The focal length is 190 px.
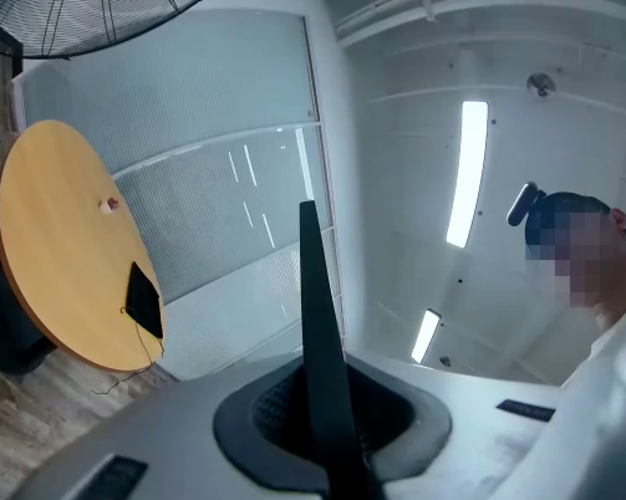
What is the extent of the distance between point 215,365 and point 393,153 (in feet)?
11.887

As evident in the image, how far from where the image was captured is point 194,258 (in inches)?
58.67

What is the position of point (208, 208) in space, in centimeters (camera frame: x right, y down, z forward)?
(-85.6, -34.6, 143.8)

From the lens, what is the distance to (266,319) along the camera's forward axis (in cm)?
215.6

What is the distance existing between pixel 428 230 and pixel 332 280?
1.627m

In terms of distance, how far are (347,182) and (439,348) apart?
360.1 centimetres

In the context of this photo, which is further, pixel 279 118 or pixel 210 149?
pixel 279 118

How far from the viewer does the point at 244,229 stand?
1.677m

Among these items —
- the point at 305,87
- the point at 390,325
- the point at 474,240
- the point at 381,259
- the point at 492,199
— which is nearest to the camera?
the point at 305,87

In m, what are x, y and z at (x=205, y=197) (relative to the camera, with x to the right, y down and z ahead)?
(-0.861, -0.430, 1.399)

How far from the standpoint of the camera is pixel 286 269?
2.092m

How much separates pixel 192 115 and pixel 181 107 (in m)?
0.103

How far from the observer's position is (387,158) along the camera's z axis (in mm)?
2364

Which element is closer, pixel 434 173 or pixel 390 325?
pixel 434 173

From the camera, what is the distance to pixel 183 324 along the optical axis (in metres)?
1.568

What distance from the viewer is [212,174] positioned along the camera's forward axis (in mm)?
1368

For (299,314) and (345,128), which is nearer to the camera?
(345,128)

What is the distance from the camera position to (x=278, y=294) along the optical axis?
2136 mm

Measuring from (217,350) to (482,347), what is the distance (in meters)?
4.019

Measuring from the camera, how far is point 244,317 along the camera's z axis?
1962 mm

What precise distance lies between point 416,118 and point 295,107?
158.9cm

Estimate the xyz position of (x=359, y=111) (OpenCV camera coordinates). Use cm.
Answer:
(50.2, -159.9, 185.8)

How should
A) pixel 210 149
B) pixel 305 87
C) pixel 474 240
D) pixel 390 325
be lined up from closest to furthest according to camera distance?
pixel 210 149
pixel 305 87
pixel 474 240
pixel 390 325
